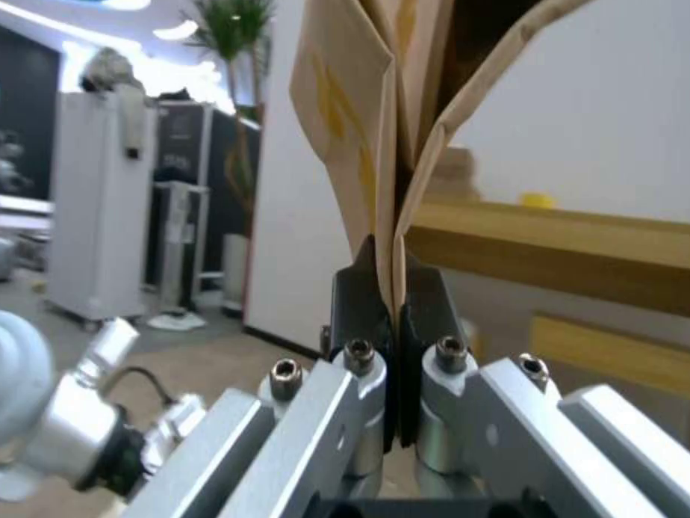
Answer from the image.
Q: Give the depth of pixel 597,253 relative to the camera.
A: 1.25 metres
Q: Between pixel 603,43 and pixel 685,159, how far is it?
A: 0.49 metres
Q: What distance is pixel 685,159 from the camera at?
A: 1.46 metres
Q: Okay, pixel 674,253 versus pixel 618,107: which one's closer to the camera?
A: pixel 674,253
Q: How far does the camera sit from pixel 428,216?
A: 1.54 metres
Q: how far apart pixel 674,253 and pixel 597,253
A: 0.21 metres
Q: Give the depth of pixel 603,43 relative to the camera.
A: 1.58 metres
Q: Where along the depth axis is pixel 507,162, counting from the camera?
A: 1.76 metres
